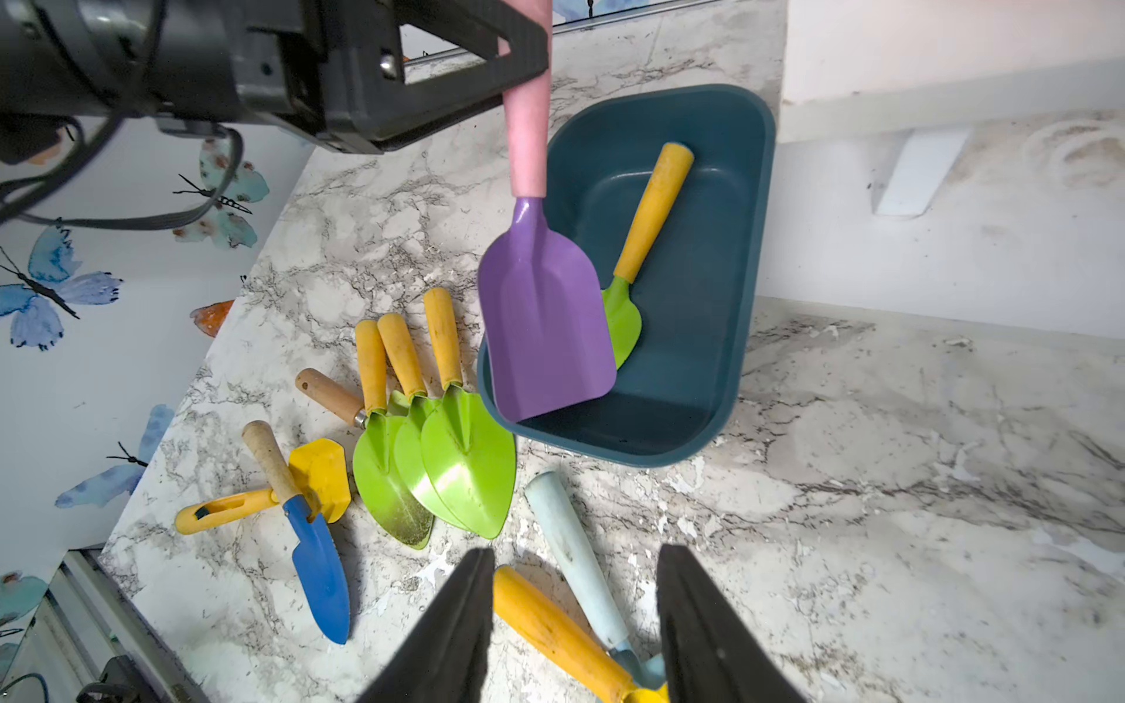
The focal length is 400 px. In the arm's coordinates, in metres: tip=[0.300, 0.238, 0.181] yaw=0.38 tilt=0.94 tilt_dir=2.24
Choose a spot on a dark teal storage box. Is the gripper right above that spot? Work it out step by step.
Dark teal storage box: at (688, 364)
Where the gripper would land: (670, 554)
Gap right in the image ~ 0.024 m
Gap up in the image ~ 0.111 m
Image right, in the arm's axes = (cos(yaw), sin(yaw)) = (cos(0.38), sin(0.38)) = (0.929, 0.371)
Image up, in the arm's axes = (-sin(yaw), cos(yaw)) = (-0.371, 0.929)
Move = gap right * image right + gap up * image up = 0.024 * (0.929, 0.371) + 0.111 * (-0.371, 0.929) = (-0.019, 0.112) m
New position = tip + move = (0.300, 0.238) + (-0.019, 0.112) = (0.281, 0.350) m
Length of the move = sqrt((-0.019)**2 + 0.112**2) = 0.114 m
Lined up (within 0.02 m)? 0.114 >= 0.02, so no
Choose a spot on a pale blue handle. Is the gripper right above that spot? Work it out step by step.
Pale blue handle: at (572, 548)
Where the gripper would land: (670, 554)
Gap right in the image ~ -0.057 m
Gap up in the image ~ 0.002 m
Image right, in the arm's axes = (cos(yaw), sin(yaw)) = (cos(0.38), sin(0.38)) = (0.929, 0.371)
Image up, in the arm's axes = (-sin(yaw), cos(yaw)) = (-0.371, 0.929)
Move = gap right * image right + gap up * image up = -0.057 * (0.929, 0.371) + 0.002 * (-0.371, 0.929) = (-0.054, -0.019) m
New position = tip + move = (0.300, 0.238) + (-0.054, -0.019) = (0.246, 0.219) m
Length of the move = sqrt((-0.054)**2 + (-0.019)**2) = 0.057 m
Lined up (within 0.02 m)? 0.057 >= 0.02, so no
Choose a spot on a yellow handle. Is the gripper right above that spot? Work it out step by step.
Yellow handle: at (548, 633)
Where the gripper would land: (670, 554)
Gap right in the image ~ -0.071 m
Gap up in the image ~ -0.040 m
Image right, in the arm's axes = (cos(yaw), sin(yaw)) = (cos(0.38), sin(0.38)) = (0.929, 0.371)
Image up, in the arm's axes = (-sin(yaw), cos(yaw)) = (-0.371, 0.929)
Move = gap right * image right + gap up * image up = -0.071 * (0.929, 0.371) + (-0.040) * (-0.371, 0.929) = (-0.051, -0.064) m
New position = tip + move = (0.300, 0.238) + (-0.051, -0.064) = (0.249, 0.174) m
Length of the move = sqrt((-0.051)**2 + (-0.064)**2) = 0.082 m
Lined up (within 0.02 m)? 0.082 >= 0.02, so no
